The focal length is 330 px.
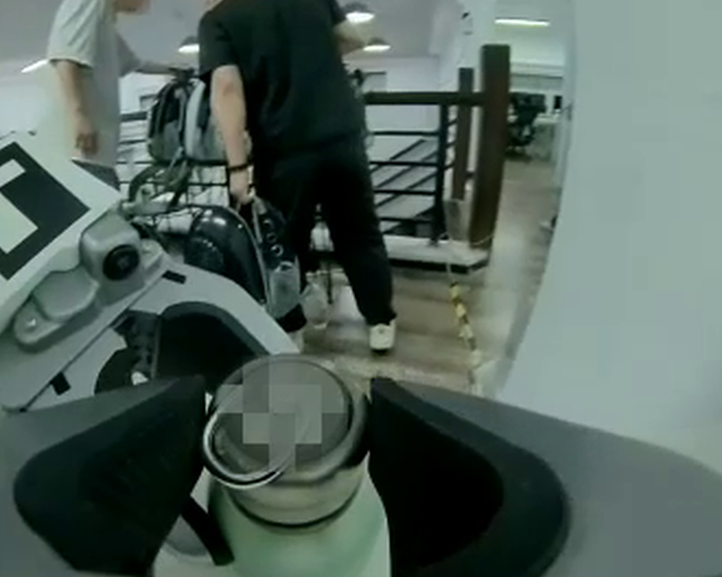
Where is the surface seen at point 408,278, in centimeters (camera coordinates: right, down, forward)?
(26.2, -5.2, 188.9)

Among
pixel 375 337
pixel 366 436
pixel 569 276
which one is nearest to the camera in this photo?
pixel 366 436

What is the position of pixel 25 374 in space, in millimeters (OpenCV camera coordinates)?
(-120, 40, 85)

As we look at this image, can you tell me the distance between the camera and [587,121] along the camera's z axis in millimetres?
542

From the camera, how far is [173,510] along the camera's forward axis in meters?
0.077

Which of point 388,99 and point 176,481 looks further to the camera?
point 388,99

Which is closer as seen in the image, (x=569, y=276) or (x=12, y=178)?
(x=12, y=178)

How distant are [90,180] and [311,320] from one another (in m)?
1.448

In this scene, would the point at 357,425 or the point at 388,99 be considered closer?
the point at 357,425

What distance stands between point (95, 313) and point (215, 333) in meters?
0.058

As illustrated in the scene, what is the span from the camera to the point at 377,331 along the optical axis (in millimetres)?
1430

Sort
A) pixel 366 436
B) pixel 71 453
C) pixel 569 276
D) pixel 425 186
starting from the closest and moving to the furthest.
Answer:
pixel 71 453 < pixel 366 436 < pixel 569 276 < pixel 425 186

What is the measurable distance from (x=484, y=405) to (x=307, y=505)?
6.0 cm

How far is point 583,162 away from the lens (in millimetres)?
581

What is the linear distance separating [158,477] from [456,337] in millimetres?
1548

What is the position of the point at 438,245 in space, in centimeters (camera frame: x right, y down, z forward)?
(47.5, -24.9, 203.3)

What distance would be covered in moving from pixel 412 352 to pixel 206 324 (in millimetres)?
1360

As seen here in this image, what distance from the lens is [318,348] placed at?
1440 mm

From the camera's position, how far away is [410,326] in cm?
157.9

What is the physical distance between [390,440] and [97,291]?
122mm

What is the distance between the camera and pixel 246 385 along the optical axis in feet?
0.317

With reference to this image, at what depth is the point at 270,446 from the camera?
0.286 feet

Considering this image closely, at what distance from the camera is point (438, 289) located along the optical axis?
1.823 metres
